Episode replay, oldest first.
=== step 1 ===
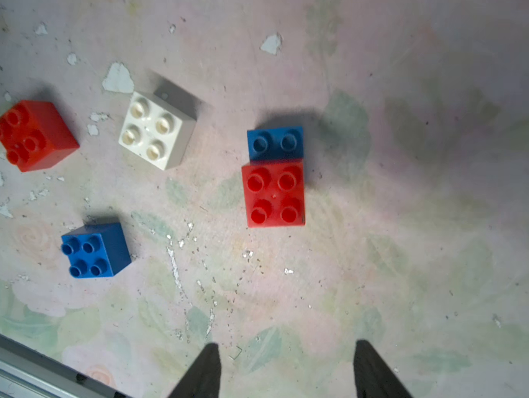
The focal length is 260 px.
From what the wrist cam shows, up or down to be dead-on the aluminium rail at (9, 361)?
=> down
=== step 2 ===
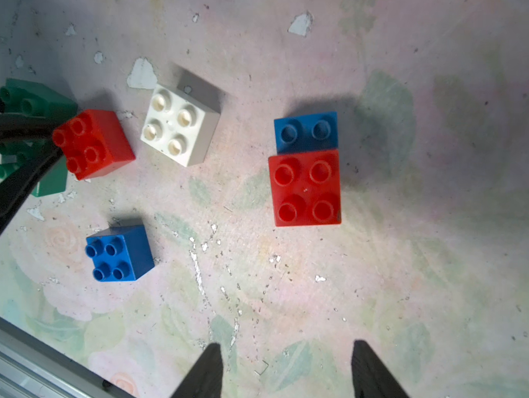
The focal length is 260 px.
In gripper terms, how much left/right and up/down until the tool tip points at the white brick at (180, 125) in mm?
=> 55 mm to the left, then 59 mm up
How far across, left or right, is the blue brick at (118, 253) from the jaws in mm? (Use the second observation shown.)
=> 108 mm to the left
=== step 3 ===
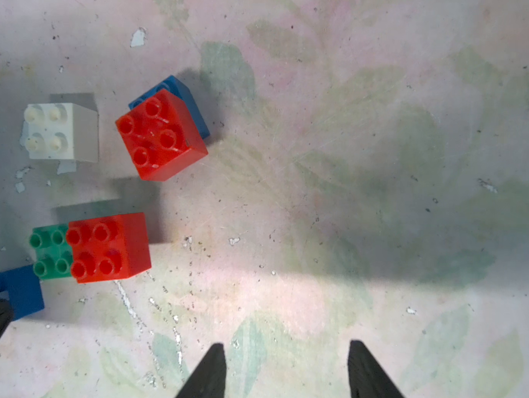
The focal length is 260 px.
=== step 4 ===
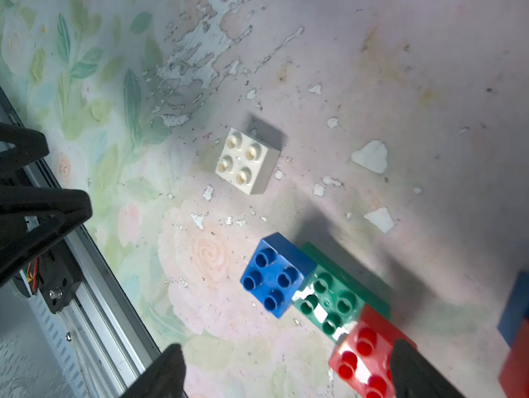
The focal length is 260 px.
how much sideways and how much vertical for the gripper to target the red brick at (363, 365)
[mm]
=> 41 mm to the right, then 36 mm down
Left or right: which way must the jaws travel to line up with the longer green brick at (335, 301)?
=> right
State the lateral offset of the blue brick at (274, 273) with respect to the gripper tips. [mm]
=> 3 mm to the left
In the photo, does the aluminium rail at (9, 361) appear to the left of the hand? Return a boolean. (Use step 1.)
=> true
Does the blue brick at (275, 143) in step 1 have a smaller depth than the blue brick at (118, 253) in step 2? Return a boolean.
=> true
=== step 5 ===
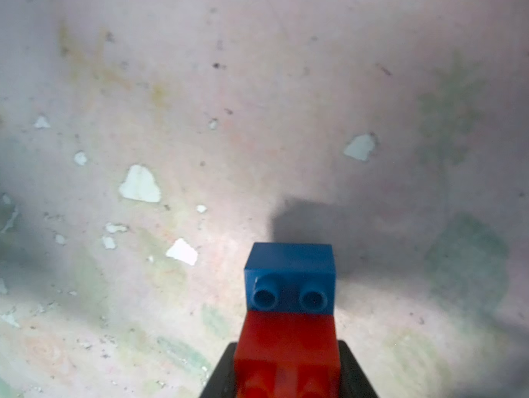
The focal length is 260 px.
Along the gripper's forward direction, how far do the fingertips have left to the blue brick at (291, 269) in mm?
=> 9 mm
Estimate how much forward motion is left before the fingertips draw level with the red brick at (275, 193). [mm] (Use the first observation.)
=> 61 mm
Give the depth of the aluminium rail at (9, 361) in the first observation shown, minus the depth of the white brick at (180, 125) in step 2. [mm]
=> 111 mm
